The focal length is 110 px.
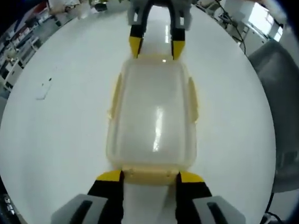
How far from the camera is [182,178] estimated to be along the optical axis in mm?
82

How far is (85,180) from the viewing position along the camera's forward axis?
0.369 ft

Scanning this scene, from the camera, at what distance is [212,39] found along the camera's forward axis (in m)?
0.258

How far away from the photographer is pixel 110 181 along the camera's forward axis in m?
0.078

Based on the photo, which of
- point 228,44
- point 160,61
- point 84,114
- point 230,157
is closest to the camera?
point 230,157

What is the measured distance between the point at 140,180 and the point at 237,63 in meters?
0.351

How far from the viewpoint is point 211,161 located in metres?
0.121

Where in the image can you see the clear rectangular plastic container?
(152, 113)

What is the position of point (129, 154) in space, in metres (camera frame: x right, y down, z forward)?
(-0.023, 0.048, 0.118)

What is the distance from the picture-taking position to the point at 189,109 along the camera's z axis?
0.140m

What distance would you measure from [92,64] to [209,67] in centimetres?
24.6

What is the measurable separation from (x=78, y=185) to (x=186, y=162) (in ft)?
0.501

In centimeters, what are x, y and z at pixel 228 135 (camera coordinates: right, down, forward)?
(12.0, 3.3, 13.5)

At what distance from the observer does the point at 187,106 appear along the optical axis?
0.141 metres

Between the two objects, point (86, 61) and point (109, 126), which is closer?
point (109, 126)

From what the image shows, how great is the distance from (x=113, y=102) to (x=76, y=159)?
0.102 meters

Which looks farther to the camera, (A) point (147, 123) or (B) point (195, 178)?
(A) point (147, 123)

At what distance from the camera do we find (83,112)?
15.3cm
